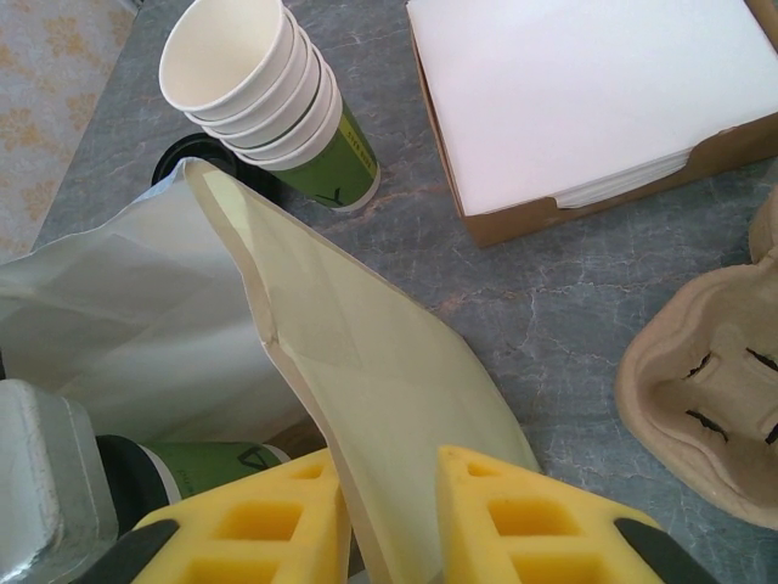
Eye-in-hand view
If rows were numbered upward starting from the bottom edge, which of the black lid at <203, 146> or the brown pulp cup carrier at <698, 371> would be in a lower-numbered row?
the brown pulp cup carrier
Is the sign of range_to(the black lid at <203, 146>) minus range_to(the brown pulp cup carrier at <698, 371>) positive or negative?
positive
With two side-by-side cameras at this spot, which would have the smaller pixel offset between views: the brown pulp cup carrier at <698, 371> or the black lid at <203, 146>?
the black lid
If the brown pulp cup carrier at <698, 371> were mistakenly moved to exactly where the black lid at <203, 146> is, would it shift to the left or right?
left
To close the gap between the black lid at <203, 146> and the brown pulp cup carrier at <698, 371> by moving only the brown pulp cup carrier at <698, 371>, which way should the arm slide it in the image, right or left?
left
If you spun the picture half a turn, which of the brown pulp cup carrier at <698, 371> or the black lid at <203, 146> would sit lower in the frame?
the black lid
